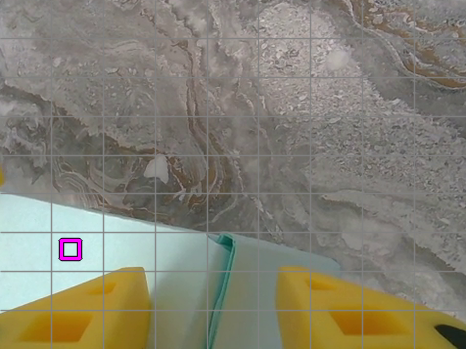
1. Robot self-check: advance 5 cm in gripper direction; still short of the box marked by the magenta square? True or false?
False.
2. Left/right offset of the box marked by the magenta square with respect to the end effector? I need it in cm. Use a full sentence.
The horizontal offset in the image from the tool tip to the box marked by the magenta square is 4.4 cm to the left.
